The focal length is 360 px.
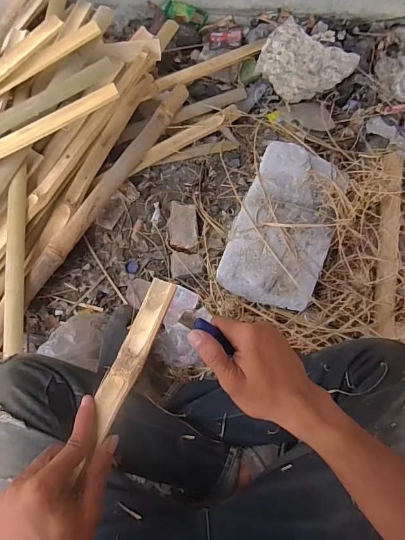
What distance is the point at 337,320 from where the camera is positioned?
2.440 feet

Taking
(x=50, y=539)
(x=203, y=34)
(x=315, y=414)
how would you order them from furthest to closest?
(x=203, y=34) > (x=315, y=414) > (x=50, y=539)

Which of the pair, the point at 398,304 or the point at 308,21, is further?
the point at 308,21

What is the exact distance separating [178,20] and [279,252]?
2.389ft

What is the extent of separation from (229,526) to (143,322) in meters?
0.312

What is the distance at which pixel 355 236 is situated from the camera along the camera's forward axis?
2.581 ft

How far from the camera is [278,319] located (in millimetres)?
769

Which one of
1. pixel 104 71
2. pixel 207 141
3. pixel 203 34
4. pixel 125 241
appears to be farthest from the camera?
pixel 203 34

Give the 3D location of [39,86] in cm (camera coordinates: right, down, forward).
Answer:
(-34.1, -38.3, 75.1)

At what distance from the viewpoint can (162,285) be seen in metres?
0.390

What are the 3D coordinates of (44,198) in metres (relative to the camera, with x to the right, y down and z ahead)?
(-0.323, -0.145, 0.734)

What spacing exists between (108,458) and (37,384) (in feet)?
0.787

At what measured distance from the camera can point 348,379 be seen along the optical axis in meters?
0.557

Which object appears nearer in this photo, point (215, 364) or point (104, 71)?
point (215, 364)

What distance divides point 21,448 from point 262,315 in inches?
19.30

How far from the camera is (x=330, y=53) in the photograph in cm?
91.3

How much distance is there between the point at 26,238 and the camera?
0.731 metres

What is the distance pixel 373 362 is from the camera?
0.548 m

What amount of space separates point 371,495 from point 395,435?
0.603ft

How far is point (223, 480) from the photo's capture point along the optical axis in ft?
1.915

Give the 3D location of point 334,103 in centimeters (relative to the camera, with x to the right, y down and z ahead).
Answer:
(34.6, -43.7, 95.9)

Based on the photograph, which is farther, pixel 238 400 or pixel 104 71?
pixel 104 71

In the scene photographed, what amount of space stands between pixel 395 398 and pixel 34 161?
769mm
